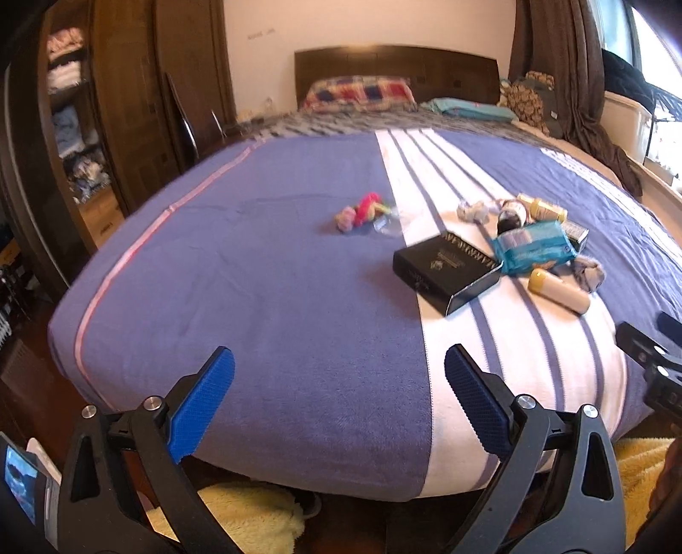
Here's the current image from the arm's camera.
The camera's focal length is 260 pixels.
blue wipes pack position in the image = x=533, y=247
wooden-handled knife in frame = No.
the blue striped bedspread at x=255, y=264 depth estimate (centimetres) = 26.2
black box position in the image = x=445, y=266
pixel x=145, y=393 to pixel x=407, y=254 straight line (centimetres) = 25.2
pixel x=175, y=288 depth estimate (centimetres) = 24.1
